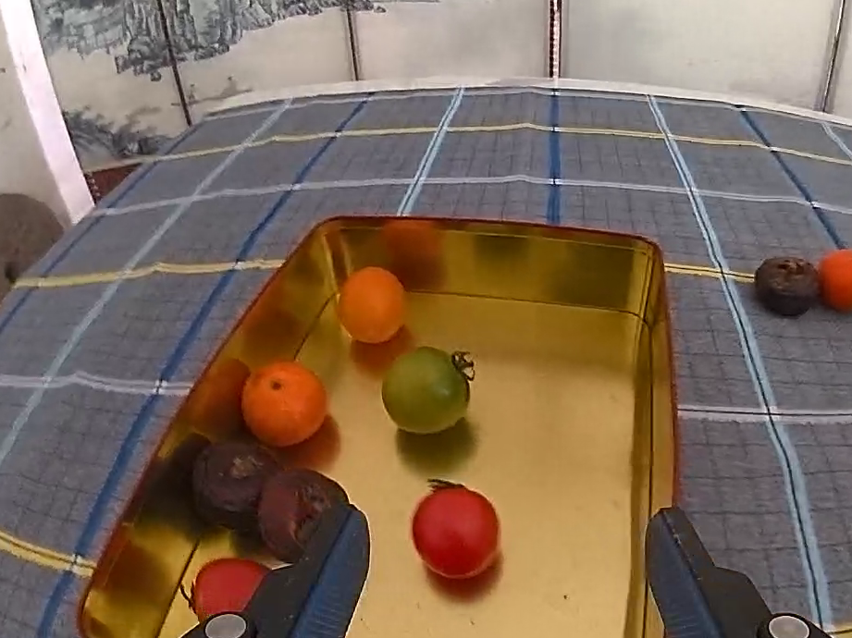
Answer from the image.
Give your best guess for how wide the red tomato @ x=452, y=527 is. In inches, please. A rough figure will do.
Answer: 1
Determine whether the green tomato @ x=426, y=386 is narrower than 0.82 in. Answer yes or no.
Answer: no
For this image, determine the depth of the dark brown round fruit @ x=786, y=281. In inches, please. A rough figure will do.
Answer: 11
